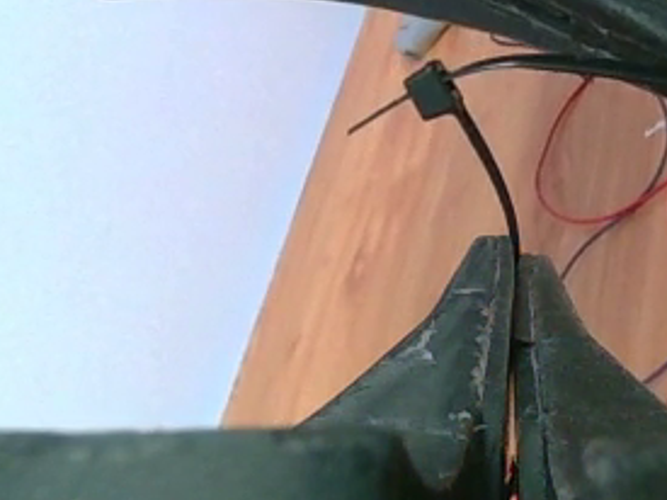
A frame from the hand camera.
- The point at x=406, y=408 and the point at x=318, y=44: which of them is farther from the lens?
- the point at x=318, y=44
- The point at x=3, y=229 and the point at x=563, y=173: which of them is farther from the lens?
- the point at x=3, y=229
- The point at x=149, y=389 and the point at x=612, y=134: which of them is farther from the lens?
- the point at x=149, y=389
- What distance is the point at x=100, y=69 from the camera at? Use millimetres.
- 735 millimetres
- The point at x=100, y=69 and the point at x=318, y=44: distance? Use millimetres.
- 191 millimetres
